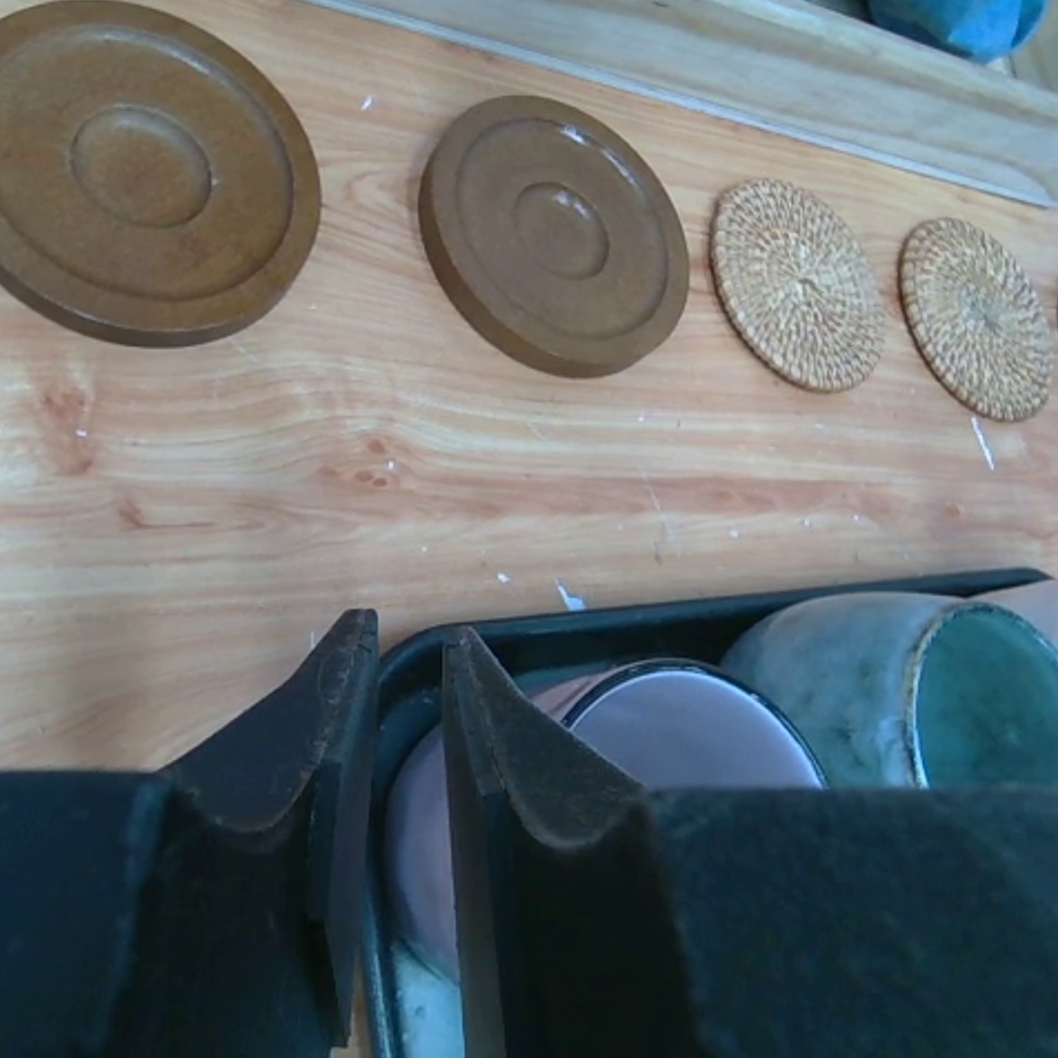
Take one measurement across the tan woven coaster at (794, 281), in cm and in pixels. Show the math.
True size ≈ 9.8 cm
Edges: (745, 182), (847, 387)
Apparent size = √((847 − 745)² + (387 − 182)²) = 229 px
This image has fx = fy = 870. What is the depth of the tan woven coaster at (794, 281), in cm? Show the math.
Distance from the camera = focal length × true size ÷ apparent size = 870 × 9.8 ÷ 229 = 37.2 cm
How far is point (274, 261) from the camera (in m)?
0.264
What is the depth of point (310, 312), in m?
0.276
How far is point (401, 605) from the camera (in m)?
0.265
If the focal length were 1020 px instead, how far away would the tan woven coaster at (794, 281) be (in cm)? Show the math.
Distance from the camera = focal length × true size ÷ apparent size = 1020 × 9.8 ÷ 229 = 43.7 cm
